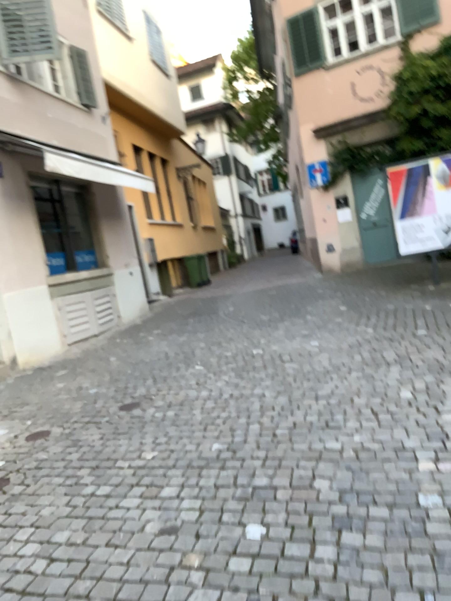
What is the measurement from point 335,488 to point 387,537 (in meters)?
0.44

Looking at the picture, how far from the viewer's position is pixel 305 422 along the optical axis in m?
3.46

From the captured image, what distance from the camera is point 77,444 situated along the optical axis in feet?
12.0

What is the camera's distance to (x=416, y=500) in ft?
7.91

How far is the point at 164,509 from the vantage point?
8.45ft

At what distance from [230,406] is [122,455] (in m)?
1.00

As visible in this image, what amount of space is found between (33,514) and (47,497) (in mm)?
167

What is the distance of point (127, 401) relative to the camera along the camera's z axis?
445 centimetres

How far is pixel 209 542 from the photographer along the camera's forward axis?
2.25 metres

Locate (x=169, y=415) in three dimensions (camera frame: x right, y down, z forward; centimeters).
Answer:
(-43, 95, 395)

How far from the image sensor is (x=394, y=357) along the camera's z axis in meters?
4.56

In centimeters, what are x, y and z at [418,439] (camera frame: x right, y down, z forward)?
(115, 86, 300)

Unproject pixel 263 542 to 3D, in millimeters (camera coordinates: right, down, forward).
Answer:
(168, 1083, 2207)

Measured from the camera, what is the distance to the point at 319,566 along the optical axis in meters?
2.02

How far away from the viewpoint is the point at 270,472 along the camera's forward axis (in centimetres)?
283
